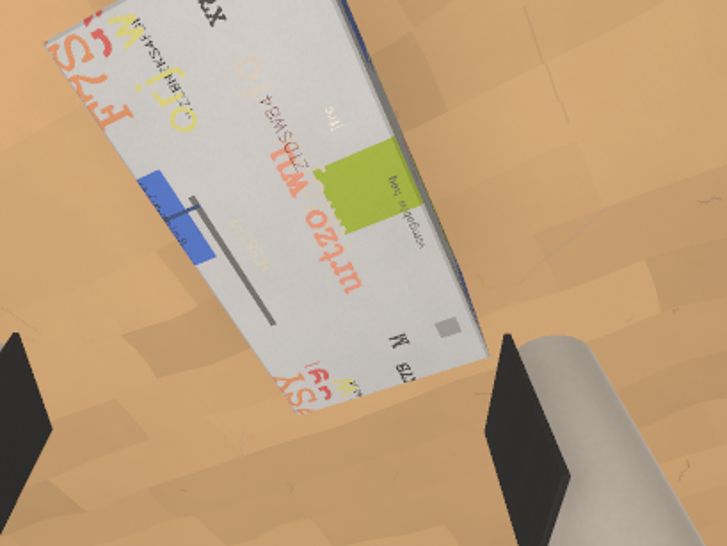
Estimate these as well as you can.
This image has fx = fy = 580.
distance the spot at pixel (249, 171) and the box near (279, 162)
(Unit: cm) 0.7 centimetres
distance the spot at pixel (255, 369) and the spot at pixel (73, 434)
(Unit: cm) 8.8 centimetres
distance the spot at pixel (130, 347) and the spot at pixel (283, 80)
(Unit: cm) 13.6 centimetres
